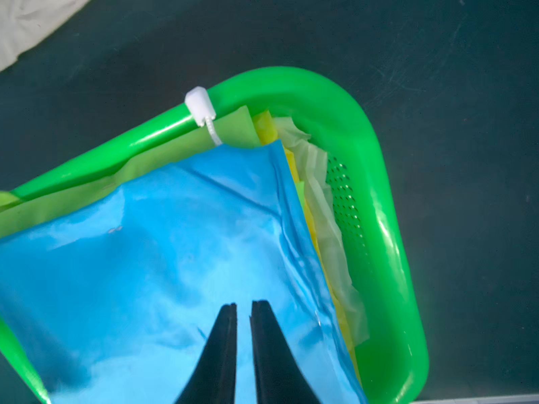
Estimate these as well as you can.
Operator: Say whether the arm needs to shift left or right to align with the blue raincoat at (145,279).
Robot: left
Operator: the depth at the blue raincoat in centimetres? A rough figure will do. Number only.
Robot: 14
